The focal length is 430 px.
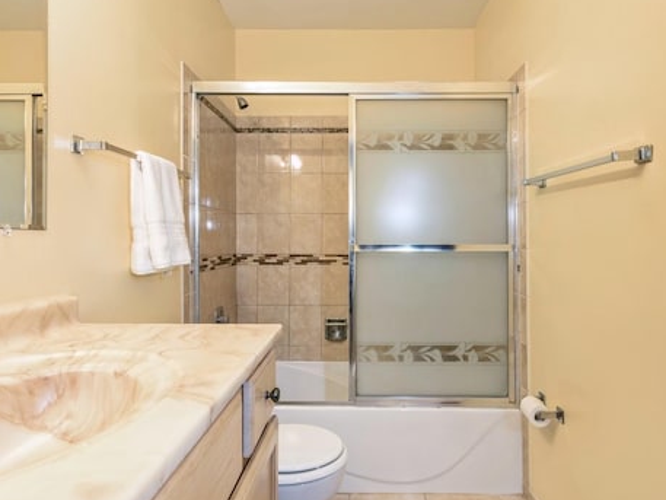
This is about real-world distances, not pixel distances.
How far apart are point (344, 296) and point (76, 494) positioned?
2.59 m

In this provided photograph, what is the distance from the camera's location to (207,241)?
234 cm

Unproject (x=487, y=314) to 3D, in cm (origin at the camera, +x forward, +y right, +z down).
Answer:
(199, 73, 30)

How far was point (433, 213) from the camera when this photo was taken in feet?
6.55

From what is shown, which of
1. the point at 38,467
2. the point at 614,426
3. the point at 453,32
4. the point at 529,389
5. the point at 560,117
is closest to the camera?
the point at 38,467

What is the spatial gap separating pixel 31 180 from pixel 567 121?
5.29 feet

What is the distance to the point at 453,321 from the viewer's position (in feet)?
6.61

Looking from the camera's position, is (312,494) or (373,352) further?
(373,352)

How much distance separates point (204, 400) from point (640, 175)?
113 cm

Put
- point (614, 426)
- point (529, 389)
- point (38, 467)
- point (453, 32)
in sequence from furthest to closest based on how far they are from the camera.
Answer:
point (453, 32) → point (529, 389) → point (614, 426) → point (38, 467)

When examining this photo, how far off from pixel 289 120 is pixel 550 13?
176 centimetres

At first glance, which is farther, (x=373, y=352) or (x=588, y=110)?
(x=373, y=352)

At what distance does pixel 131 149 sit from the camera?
4.95 feet

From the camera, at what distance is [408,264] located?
2.02 meters

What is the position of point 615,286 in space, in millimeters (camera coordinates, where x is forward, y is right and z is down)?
(1170, 796, 102)

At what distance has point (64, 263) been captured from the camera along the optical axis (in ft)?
3.80

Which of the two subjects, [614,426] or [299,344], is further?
[299,344]

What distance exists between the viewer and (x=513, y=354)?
6.42ft

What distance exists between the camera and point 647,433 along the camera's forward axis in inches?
41.4

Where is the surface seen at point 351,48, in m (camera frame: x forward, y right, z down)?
(2.74, 0.13, -1.30)

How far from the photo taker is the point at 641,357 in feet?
3.49

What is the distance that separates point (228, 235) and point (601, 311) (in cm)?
214

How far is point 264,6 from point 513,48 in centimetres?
143
